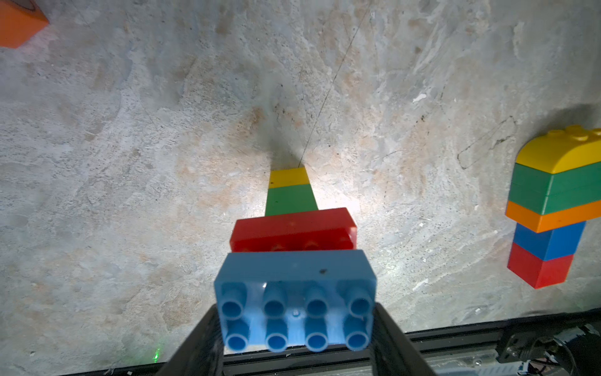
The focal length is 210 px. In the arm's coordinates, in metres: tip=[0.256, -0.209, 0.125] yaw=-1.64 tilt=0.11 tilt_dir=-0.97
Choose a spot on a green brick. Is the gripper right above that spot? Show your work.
Green brick: at (290, 200)
Where the gripper would land: (296, 311)
Gap right in the image ≈ 0.001 m
Gap up in the image ≈ 0.022 m
Image right, in the arm's axes = (cos(yaw), sin(yaw)) = (cos(-1.64), sin(-1.64)) = (-0.069, -0.998)
Image up, in the arm's axes = (-sin(yaw), cos(yaw)) = (0.998, -0.069)
Move = gap right * image right + gap up * image up = 0.001 * (-0.069, -0.998) + 0.022 * (0.998, -0.069) = (0.022, -0.003) m
Goal = tip + move = (0.256, -0.209) + (0.022, -0.003) = (0.278, -0.212) m
Length of the move = sqrt(0.022^2 + (-0.003)^2) = 0.022 m
Lined up (within 0.02 m)? 0.022 >= 0.02, so no
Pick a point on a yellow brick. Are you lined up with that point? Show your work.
Yellow brick: at (289, 178)
Where the gripper would land: (296, 311)
Gap right in the image ≈ 0.002 m
Gap up in the image ≈ 0.026 m
Image right, in the arm's axes = (cos(yaw), sin(yaw)) = (cos(-1.64), sin(-1.64)) = (-0.069, -0.998)
Image up, in the arm's axes = (-sin(yaw), cos(yaw)) = (0.998, -0.069)
Move = gap right * image right + gap up * image up = 0.002 * (-0.069, -0.998) + 0.026 * (0.998, -0.069) = (0.026, -0.004) m
Goal = tip + move = (0.256, -0.209) + (0.026, -0.004) = (0.282, -0.213) m
Length of the move = sqrt(0.026^2 + (-0.004)^2) = 0.026 m
Lined up (within 0.02 m)? 0.026 >= 0.02, so no
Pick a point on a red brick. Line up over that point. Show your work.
Red brick: at (292, 229)
Where the gripper would land: (296, 311)
Gap right in the image ≈ 0.000 m
Gap up in the image ≈ 0.025 m
Image right, in the arm's axes = (cos(yaw), sin(yaw)) = (cos(-1.64), sin(-1.64)) = (-0.069, -0.998)
Image up, in the arm's axes = (-sin(yaw), cos(yaw)) = (0.998, -0.069)
Move = gap right * image right + gap up * image up = 0.000 * (-0.069, -0.998) + 0.025 * (0.998, -0.069) = (0.025, -0.002) m
Goal = tip + move = (0.256, -0.209) + (0.025, -0.002) = (0.281, -0.211) m
Length of the move = sqrt(0.025^2 + (-0.002)^2) = 0.025 m
Lined up before moving (within 0.02 m)? 0.025 >= 0.02, so no
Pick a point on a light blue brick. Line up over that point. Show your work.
Light blue brick: at (296, 283)
Where the gripper would land: (296, 311)
Gap right in the image ≈ -0.001 m
Gap up in the image ≈ 0.022 m
Image right, in the arm's axes = (cos(yaw), sin(yaw)) = (cos(-1.64), sin(-1.64)) = (-0.069, -0.998)
Image up, in the arm's axes = (-sin(yaw), cos(yaw)) = (0.998, -0.069)
Move = gap right * image right + gap up * image up = -0.001 * (-0.069, -0.998) + 0.022 * (0.998, -0.069) = (0.022, -0.001) m
Goal = tip + move = (0.256, -0.209) + (0.022, -0.001) = (0.278, -0.210) m
Length of the move = sqrt(0.022^2 + (-0.001)^2) = 0.022 m
Lined up before moving (within 0.02 m)? 0.022 >= 0.02, so no
